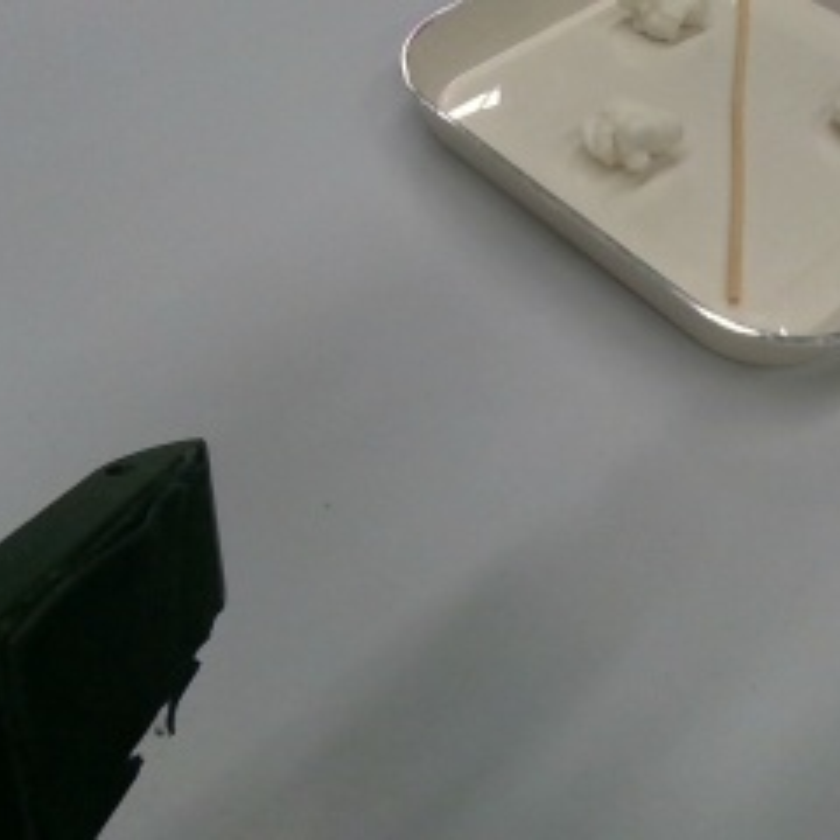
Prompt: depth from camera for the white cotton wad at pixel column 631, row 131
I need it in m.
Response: 0.196

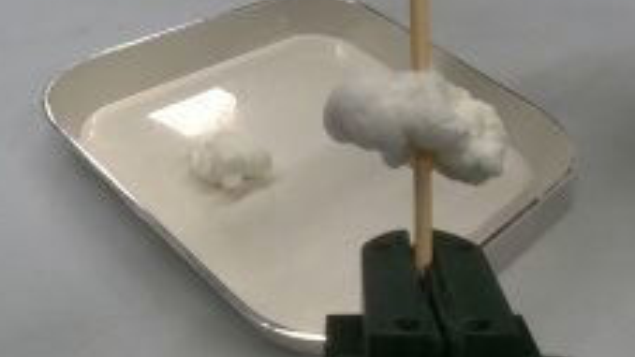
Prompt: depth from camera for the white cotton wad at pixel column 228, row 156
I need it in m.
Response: 0.199

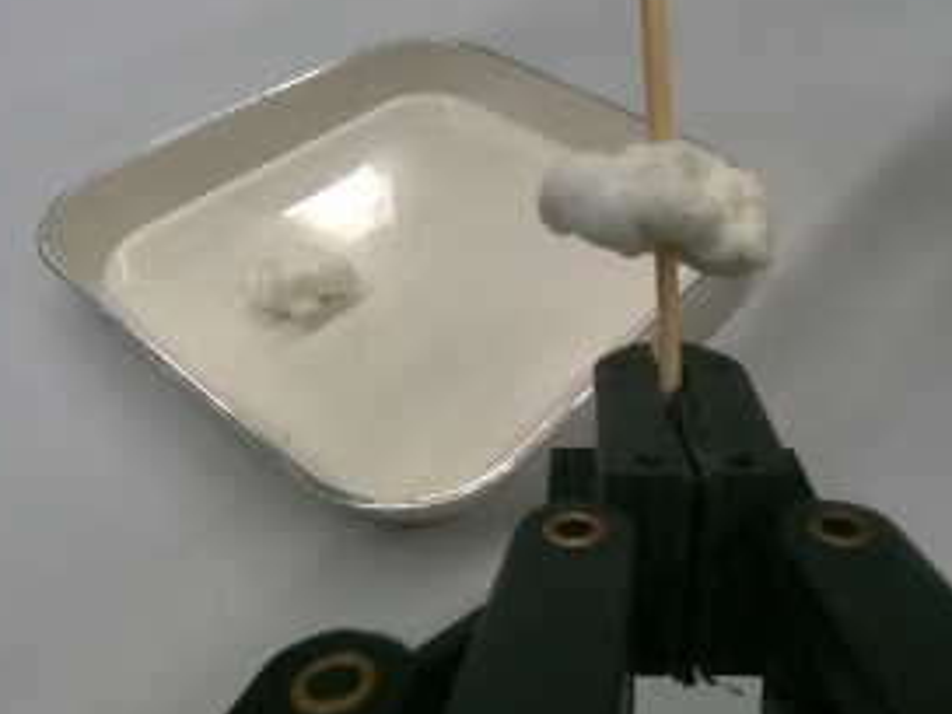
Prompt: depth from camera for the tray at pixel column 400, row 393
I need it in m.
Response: 0.183

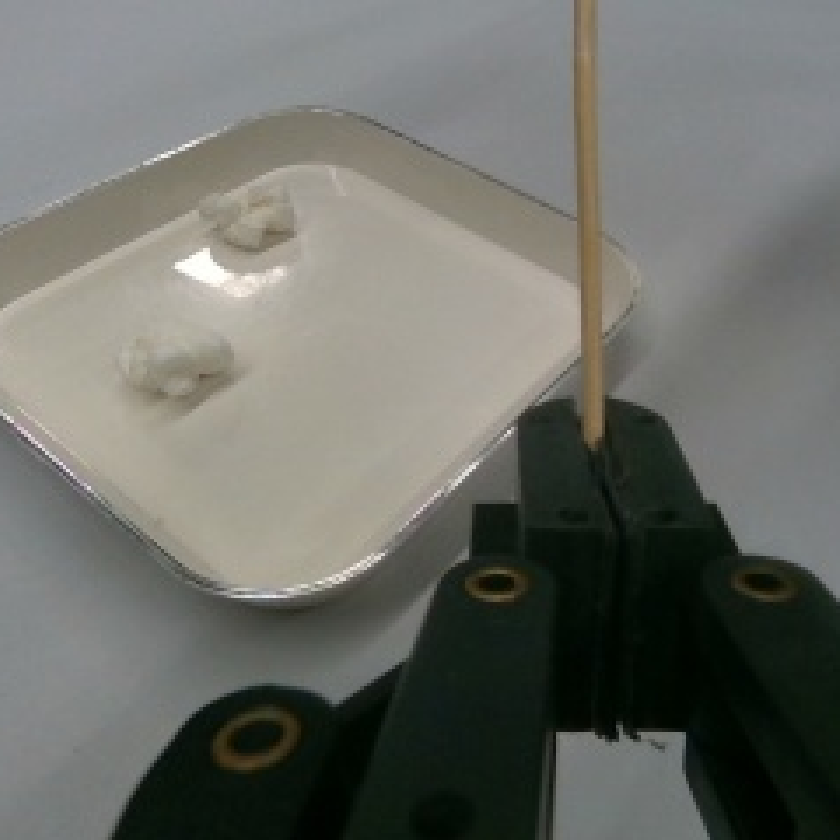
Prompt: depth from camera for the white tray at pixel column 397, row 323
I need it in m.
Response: 0.220

